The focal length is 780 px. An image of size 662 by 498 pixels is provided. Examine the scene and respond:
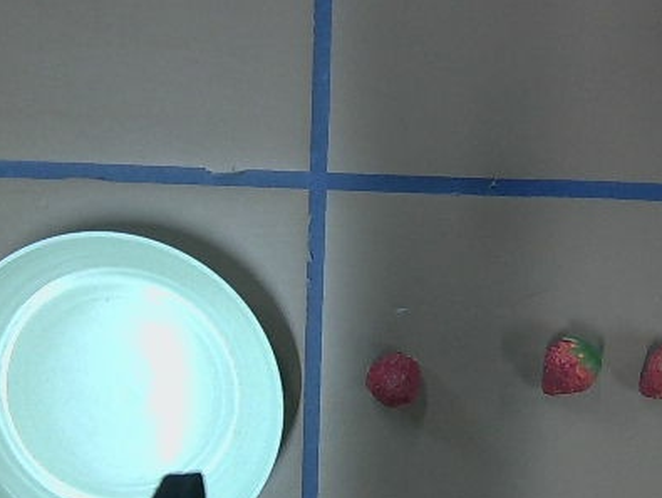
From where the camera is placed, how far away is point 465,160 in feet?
1.448

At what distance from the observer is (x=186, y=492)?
0.134 meters

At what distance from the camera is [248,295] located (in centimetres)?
45.8

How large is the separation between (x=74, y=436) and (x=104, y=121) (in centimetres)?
18.4

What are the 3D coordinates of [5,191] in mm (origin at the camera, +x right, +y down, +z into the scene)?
(-182, -32, 457)

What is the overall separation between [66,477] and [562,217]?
33.0 centimetres

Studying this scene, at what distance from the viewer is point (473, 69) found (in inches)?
17.12

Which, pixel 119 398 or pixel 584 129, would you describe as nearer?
pixel 584 129

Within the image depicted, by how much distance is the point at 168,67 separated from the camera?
1.456 feet

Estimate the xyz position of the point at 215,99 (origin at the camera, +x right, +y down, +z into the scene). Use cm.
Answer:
(-6.3, -8.2, 44.5)

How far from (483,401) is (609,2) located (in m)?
0.235

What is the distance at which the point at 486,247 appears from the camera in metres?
0.447

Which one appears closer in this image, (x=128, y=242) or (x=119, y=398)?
(x=128, y=242)

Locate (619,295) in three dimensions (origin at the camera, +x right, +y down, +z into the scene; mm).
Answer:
(168, 27, 447)

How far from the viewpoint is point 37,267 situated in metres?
0.444

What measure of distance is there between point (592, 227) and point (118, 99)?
0.275 metres

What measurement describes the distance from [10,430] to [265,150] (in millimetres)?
221

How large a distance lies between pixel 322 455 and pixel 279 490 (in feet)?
0.115

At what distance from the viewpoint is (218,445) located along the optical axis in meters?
0.464

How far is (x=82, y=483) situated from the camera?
0.471 m
